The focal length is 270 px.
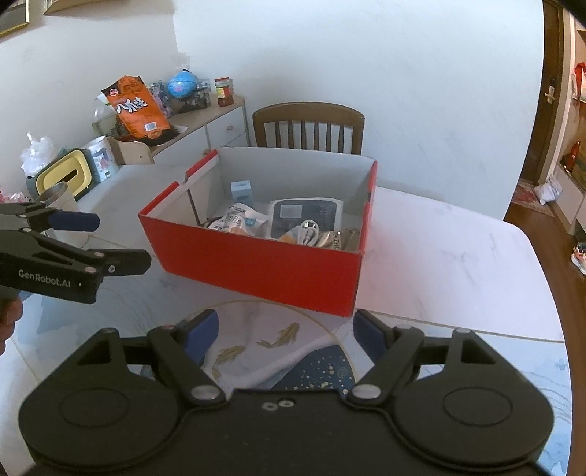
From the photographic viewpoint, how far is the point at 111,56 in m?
0.694

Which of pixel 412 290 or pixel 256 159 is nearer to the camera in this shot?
pixel 412 290

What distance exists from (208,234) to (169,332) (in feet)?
0.664

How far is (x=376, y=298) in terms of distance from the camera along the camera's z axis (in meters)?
0.327

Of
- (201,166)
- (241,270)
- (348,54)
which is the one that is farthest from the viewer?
(348,54)

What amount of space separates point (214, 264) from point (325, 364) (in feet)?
0.565

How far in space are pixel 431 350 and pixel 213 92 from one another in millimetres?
1351

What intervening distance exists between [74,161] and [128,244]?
0.405 metres

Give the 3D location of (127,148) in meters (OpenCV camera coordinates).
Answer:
(-0.508, -0.323, 0.712)

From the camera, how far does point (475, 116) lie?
784mm

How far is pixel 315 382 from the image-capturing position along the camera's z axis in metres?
0.256

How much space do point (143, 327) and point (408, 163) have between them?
1127 mm

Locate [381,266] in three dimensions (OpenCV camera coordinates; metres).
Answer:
(0.132, 0.022, 0.366)

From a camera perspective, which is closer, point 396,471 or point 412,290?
point 396,471

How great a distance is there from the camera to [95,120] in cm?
71.6

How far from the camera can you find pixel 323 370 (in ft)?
0.869

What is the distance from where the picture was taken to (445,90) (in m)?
0.774

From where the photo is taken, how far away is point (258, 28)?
0.844 meters

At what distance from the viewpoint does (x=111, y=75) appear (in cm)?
73.5

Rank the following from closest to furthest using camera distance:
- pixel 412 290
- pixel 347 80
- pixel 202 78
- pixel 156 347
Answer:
pixel 156 347 → pixel 412 290 → pixel 347 80 → pixel 202 78

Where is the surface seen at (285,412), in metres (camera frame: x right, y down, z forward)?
(0.000, 0.034, 0.051)

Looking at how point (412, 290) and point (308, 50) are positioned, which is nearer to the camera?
point (412, 290)

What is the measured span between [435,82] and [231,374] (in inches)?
43.54
